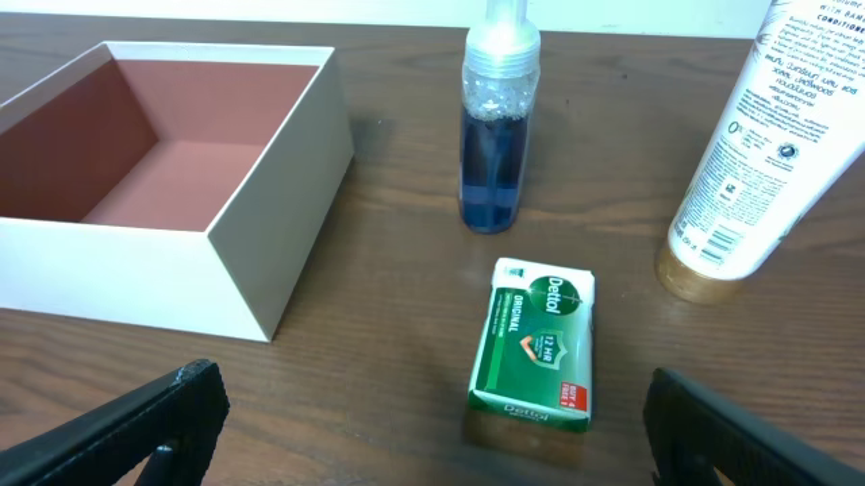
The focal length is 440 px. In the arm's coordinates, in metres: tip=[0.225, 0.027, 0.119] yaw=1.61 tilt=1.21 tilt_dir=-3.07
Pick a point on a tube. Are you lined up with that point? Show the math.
Tube: at (785, 146)
Spot straight below the gripper: below the image
Offset right in the image ≈ 0.151 m
Offset up in the image ≈ 0.120 m
Image right, in the arm's axes = (cos(yaw), sin(yaw)) = (cos(1.61), sin(1.61)) = (-0.039, 0.999)
Image up, in the arm's axes = (-sin(yaw), cos(yaw)) = (-0.999, -0.039)
Move = offset right * image right + offset up * image up = 0.151 * (-0.039, 0.999) + 0.120 * (-0.999, -0.039) = (-0.126, 0.146) m
New position = tip + move = (0.225, 0.027) + (-0.126, 0.146) = (0.099, 0.173) m
Length of the move = sqrt((-0.126)^2 + 0.146^2) = 0.193 m
Lined up (within 0.02 m)? 0.193 >= 0.02, so no
